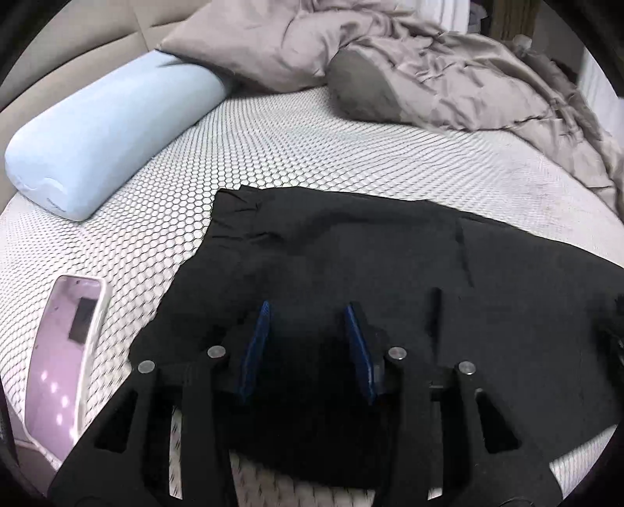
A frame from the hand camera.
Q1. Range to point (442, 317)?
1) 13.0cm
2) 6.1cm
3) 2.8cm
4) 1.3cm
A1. 1) 13.0cm

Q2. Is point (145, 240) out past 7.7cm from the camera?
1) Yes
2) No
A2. 1) Yes

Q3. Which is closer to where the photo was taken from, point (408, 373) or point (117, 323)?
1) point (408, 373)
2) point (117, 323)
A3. 1) point (408, 373)

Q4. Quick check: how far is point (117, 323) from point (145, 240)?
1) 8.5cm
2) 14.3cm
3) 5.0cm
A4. 1) 8.5cm

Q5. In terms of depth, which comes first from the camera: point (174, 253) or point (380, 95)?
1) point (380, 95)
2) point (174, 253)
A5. 2) point (174, 253)

